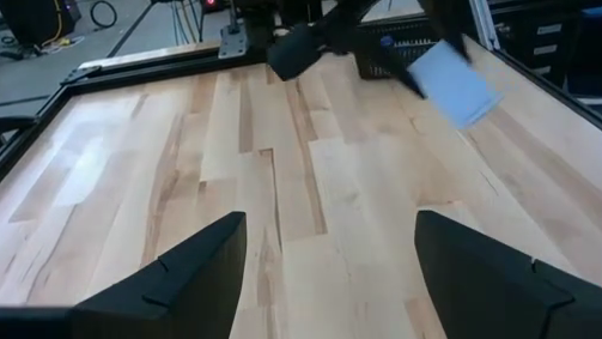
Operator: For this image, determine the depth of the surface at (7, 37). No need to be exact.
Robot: Roughly 155 inches from the viewpoint.
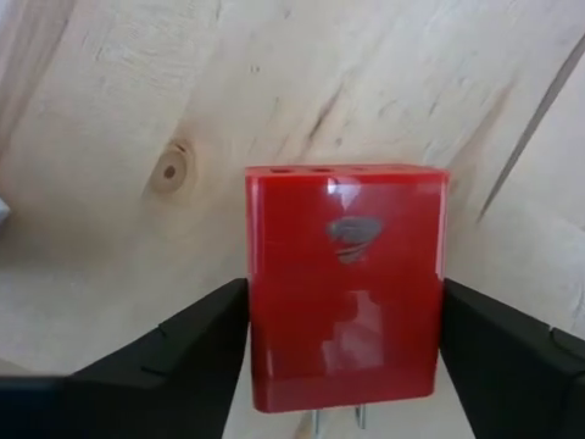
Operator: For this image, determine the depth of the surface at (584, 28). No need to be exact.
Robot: Roughly 4 inches from the viewpoint.
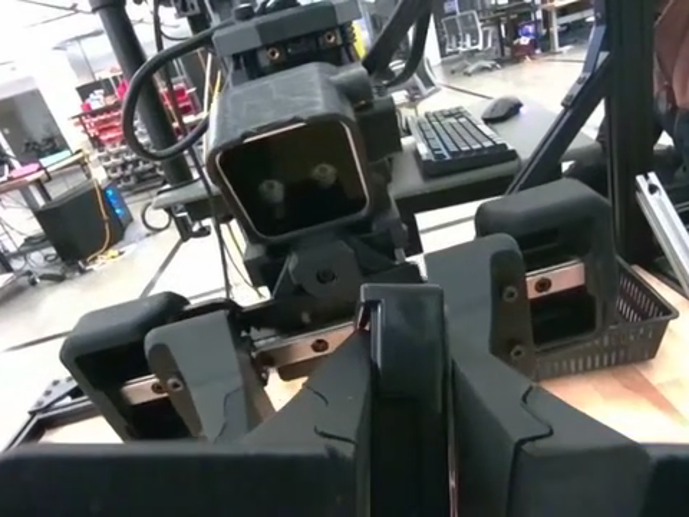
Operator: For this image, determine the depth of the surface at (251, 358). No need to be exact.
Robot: Roughly 6 inches from the viewpoint.
